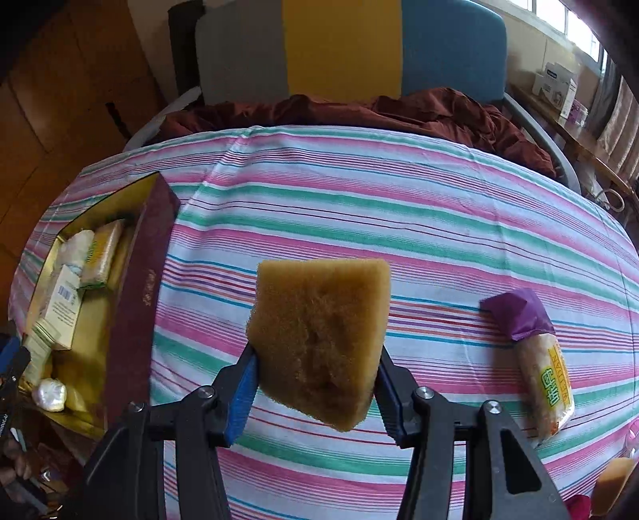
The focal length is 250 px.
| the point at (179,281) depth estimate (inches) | 8.4 |
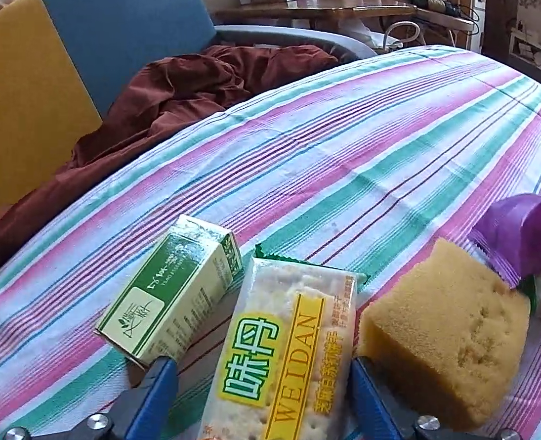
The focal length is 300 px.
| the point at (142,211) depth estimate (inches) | 7.8 |
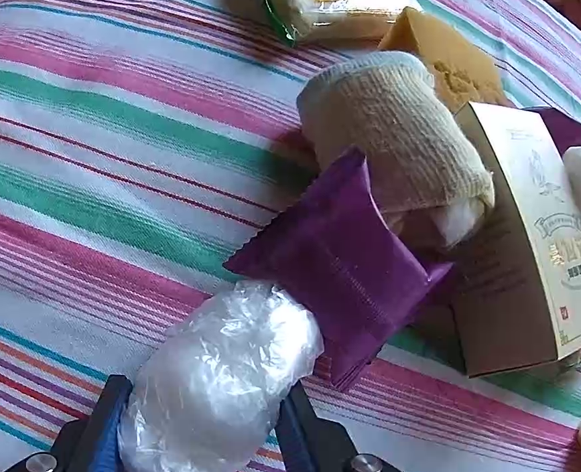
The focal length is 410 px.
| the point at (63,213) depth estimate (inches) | 4.7 |
